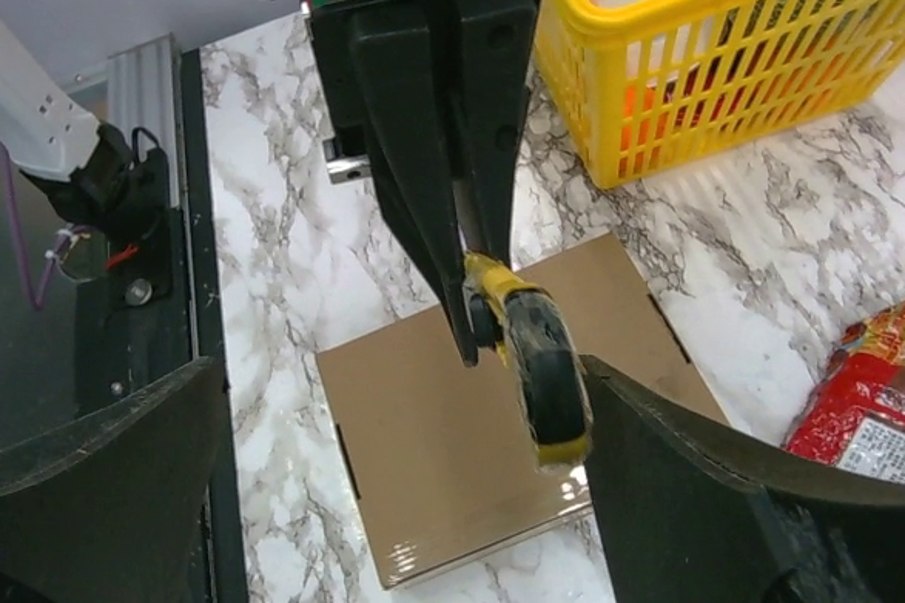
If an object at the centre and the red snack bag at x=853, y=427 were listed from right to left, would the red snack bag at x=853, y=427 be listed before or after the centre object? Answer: Before.
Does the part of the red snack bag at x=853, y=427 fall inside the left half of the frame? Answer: No.
